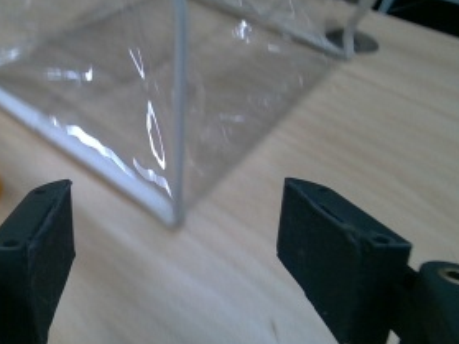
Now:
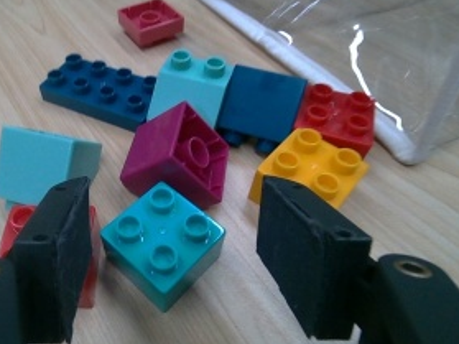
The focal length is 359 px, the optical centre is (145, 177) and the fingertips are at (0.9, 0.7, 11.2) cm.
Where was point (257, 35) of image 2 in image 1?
[31, 121]
